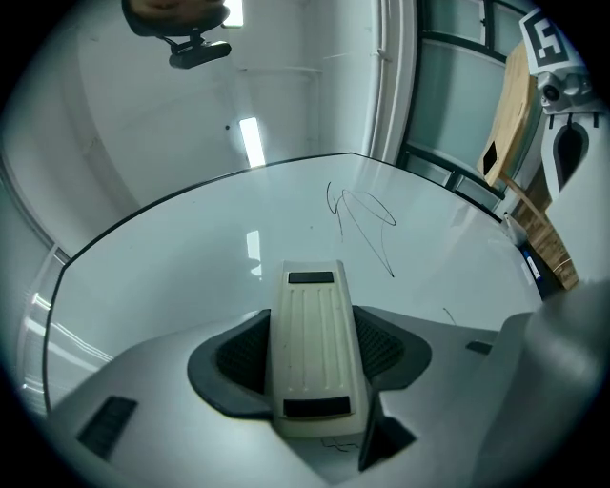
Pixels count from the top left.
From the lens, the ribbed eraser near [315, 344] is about 2.8 inches away.
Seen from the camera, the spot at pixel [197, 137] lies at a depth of 51.3 inches.
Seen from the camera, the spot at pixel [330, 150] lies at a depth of 87.9 inches.
